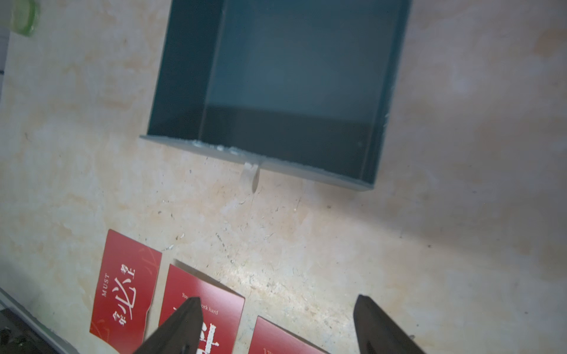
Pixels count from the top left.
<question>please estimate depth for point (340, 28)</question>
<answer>around 17.5 cm</answer>
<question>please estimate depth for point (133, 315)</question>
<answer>around 25.5 cm</answer>
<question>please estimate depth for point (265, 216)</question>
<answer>around 19.8 cm</answer>
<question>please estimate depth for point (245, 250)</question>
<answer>around 20.5 cm</answer>
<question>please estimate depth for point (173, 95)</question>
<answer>around 18.7 cm</answer>
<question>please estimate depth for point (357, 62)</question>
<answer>around 17.0 cm</answer>
